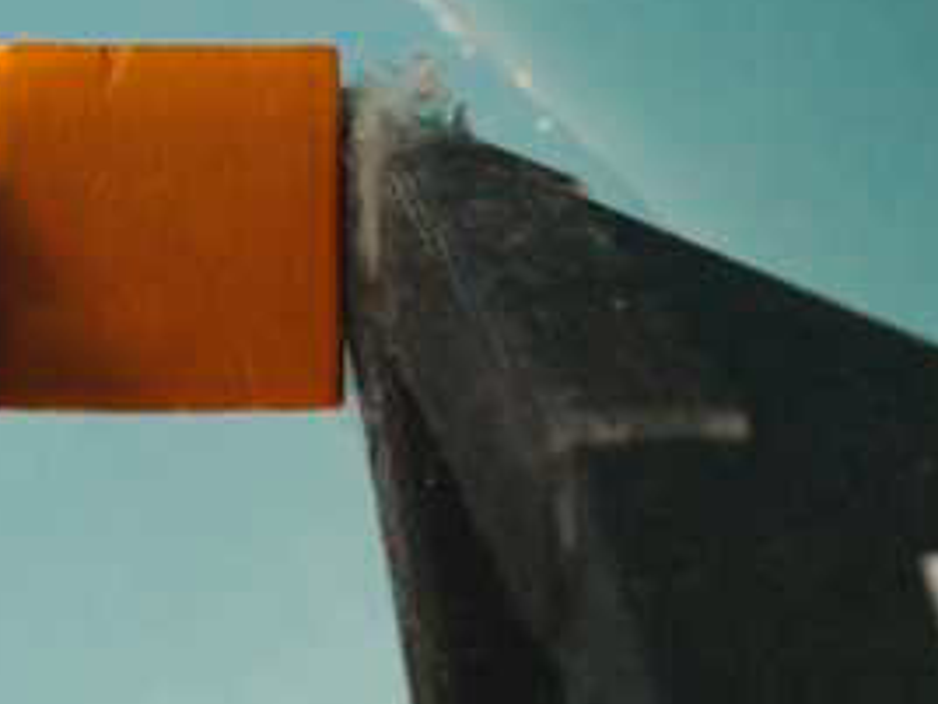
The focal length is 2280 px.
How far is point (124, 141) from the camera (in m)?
0.141
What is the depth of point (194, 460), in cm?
32.8
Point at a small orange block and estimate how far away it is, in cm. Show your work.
Location: (166, 222)
Opposite edges: (161, 43), (161, 411)
Span in pixels = 411 - 43 = 368 px
True span ≈ 2.3 cm
Depth = focal length · true span / span in pixels = 2280 · 2.3 / 368 = 14.2 cm
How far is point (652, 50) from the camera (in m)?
0.329
